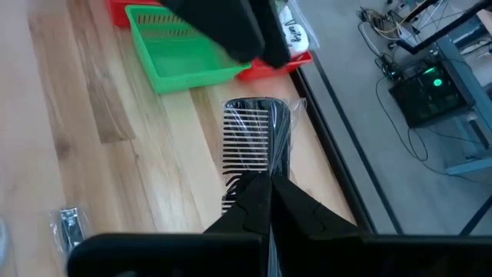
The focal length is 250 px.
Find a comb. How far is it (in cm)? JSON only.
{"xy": [257, 116], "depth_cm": 11.7}
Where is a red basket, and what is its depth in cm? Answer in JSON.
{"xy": [244, 76], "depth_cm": 42.0}
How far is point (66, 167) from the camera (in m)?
0.268
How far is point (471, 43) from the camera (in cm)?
264.6
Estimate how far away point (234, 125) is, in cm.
11.8
